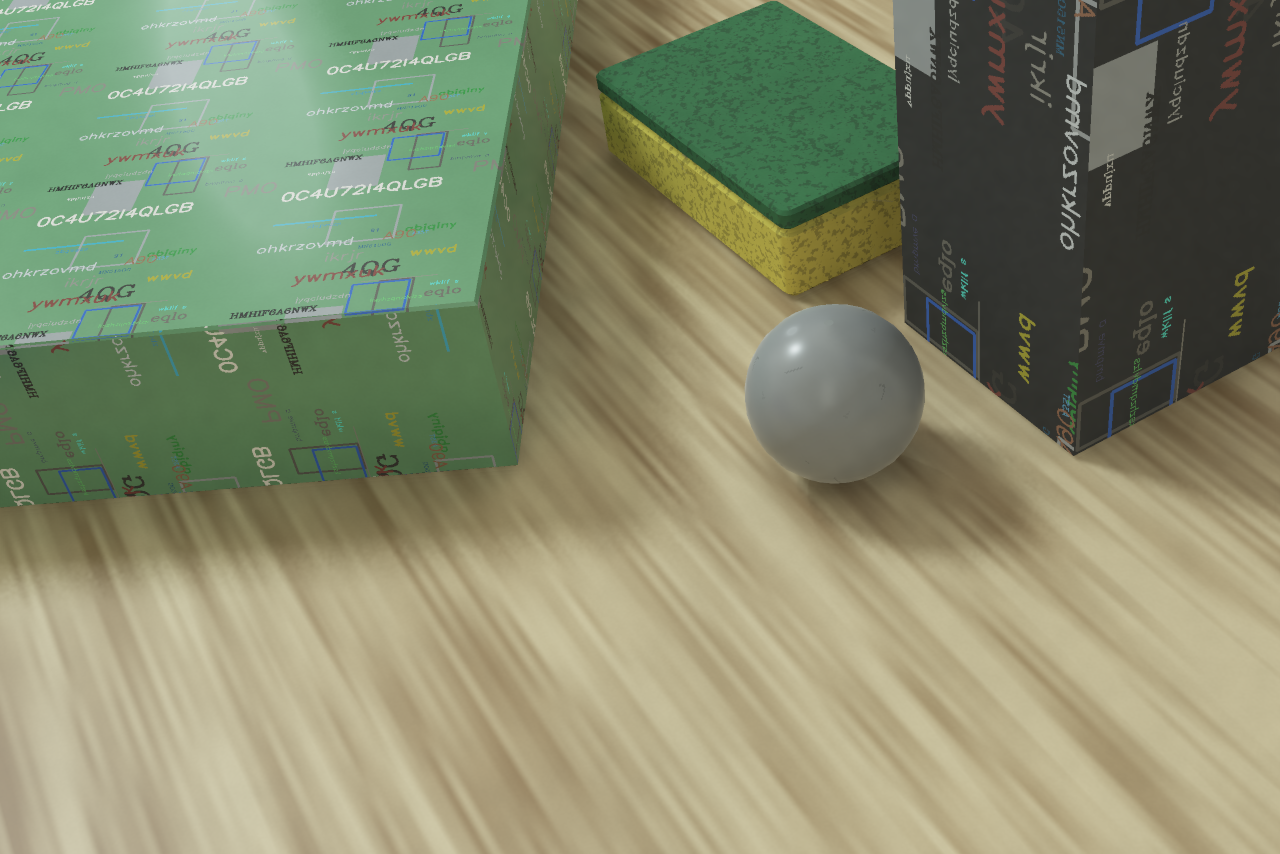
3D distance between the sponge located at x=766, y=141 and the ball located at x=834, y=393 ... 12.2 cm
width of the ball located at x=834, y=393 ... 4.2 cm
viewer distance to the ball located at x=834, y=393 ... 36.4 cm
